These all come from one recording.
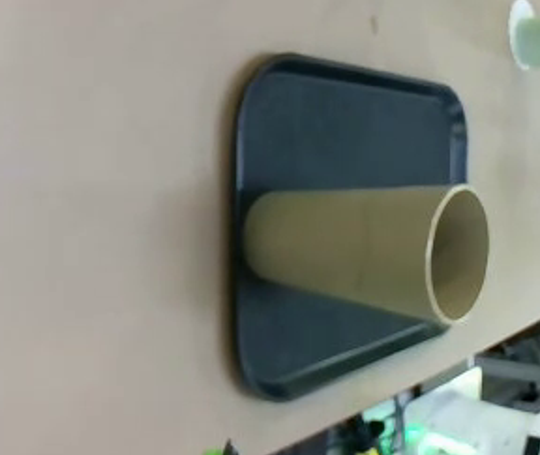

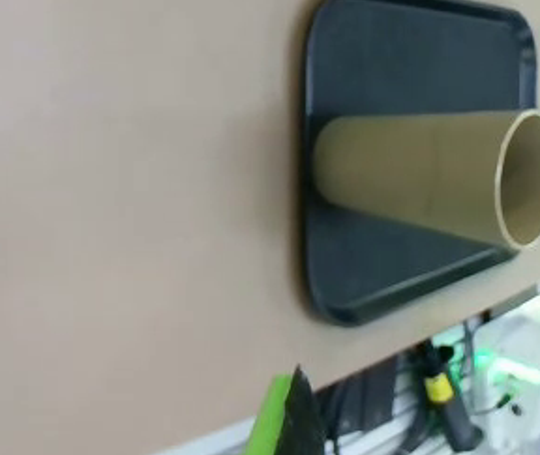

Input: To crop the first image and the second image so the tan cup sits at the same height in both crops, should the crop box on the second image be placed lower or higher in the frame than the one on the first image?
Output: Higher.
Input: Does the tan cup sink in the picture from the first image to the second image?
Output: No.
